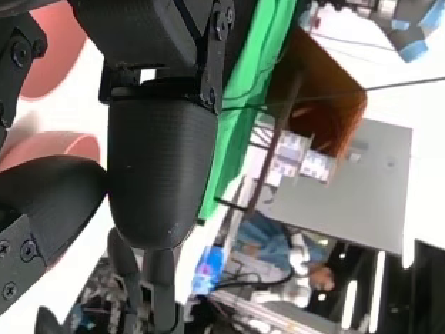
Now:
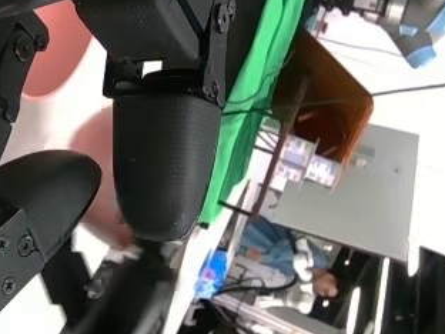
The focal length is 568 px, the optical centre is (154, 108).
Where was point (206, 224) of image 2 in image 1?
[202, 221]
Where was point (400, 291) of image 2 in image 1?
[395, 284]
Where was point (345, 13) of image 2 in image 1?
[338, 8]
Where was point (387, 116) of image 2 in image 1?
[380, 110]
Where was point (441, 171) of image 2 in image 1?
[434, 165]
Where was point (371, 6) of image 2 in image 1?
[363, 1]
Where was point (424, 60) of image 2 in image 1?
[416, 54]
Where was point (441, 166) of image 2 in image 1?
[434, 159]
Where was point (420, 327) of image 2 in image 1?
[415, 319]
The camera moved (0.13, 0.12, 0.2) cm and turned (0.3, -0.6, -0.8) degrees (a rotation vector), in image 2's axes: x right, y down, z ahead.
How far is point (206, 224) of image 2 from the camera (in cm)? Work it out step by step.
Same point in image 1: (202, 221)
Lens distortion: small
Without the rotation = (202, 221) rotated by (-0.3, 0.6, 0.8) degrees = (206, 225)
Shift in y = 225 - 224 = 1 px, too small to triangulate
Depth: about 123.8 cm
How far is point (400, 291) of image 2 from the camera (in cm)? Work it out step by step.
Same point in image 1: (395, 284)
Lens distortion: small
Without the rotation = (395, 284) rotated by (-0.3, 0.6, 0.8) degrees = (400, 291)
Shift in x = 400 - 400 = 0 px, too small to triangulate
Depth: about 481.8 cm
